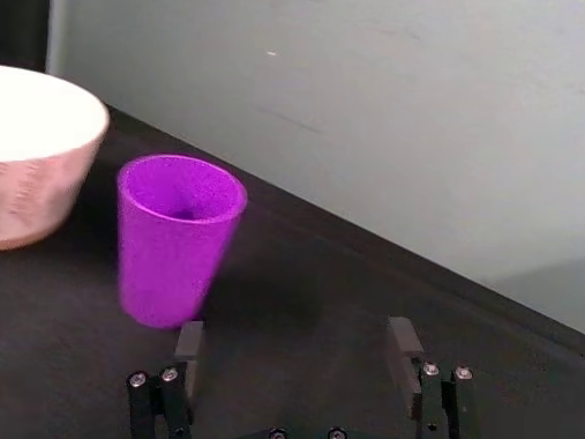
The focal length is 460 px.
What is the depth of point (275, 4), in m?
0.69
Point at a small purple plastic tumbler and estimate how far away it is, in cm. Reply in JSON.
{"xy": [181, 206], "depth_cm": 27.9}
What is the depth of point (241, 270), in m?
0.33
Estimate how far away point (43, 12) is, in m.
0.81
